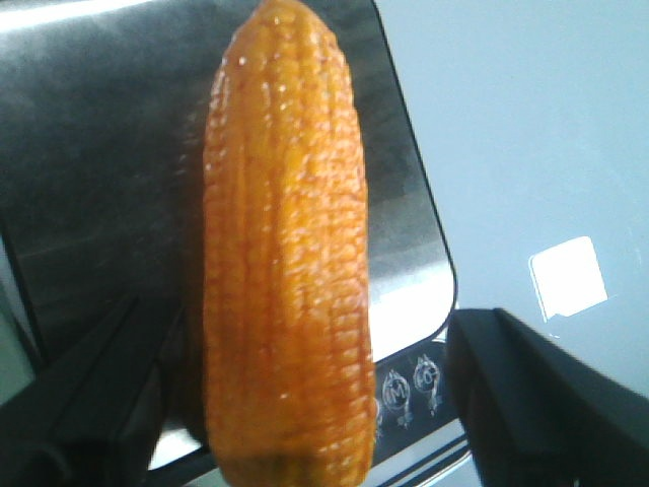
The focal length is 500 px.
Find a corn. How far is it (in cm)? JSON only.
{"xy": [289, 385], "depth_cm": 11.3}
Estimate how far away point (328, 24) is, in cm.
17.8
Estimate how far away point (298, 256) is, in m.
0.117
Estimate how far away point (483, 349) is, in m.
0.093
